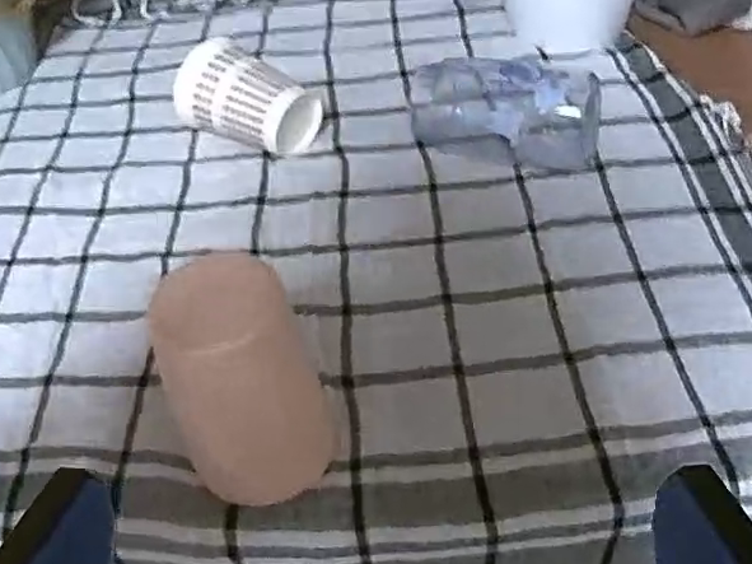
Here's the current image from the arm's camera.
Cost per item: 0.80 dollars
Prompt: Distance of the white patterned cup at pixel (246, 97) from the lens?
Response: Somewhere near 538 millimeters.

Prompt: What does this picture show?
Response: It shows a pinkish-orange cylinder, a white patterned cup-like item and a clear plastic item lying on a checked cloth, with gripper tips at the bottom corners.

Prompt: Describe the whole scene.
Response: A white cloth with a dark grid pattern covers the surface, and a pinkish-orange cylindrical object lies on it towards the left. Further back are a white cup-like item with a brown dashed pattern, lying on its side, and a clear, bluish plastic item. Part of a white rounded object shows at the top edge, and dark gripper tips appear in the two bottom corners.

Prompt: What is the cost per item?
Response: 0.80 dollars

